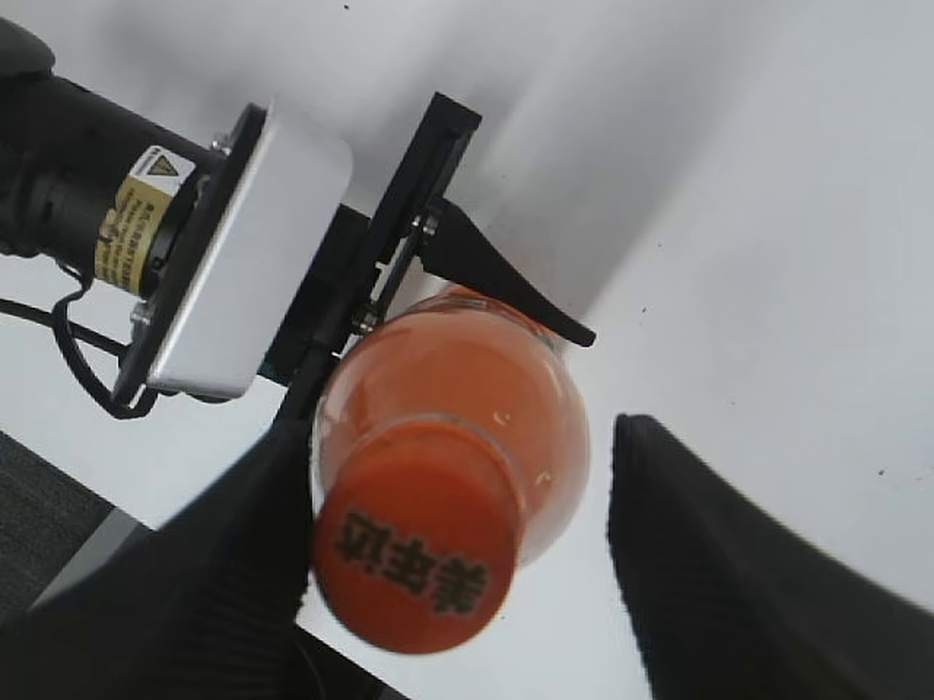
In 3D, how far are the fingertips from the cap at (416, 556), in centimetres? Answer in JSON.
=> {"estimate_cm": 2.2}
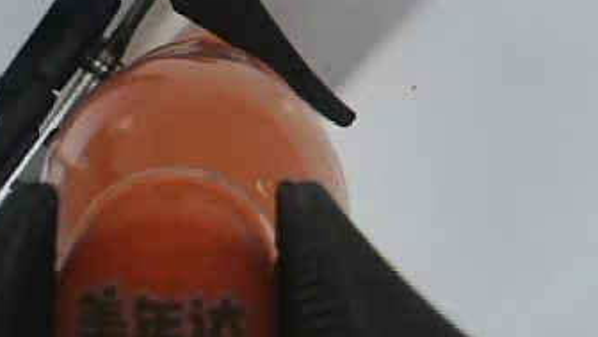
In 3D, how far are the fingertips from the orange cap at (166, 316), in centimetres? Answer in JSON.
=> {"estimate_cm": 1.2}
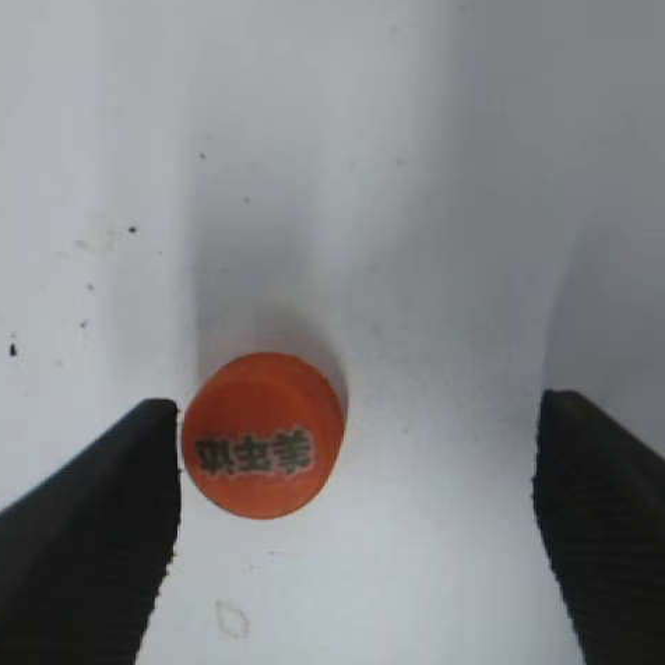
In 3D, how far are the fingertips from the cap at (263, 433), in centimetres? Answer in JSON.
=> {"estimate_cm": 1.7}
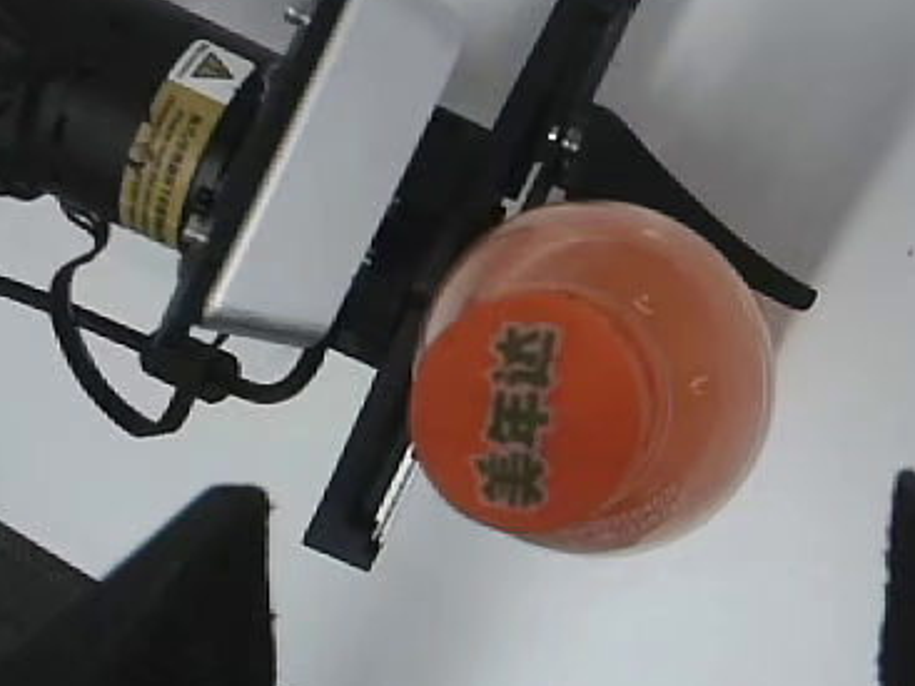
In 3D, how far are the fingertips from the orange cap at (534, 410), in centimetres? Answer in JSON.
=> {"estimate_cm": 3.3}
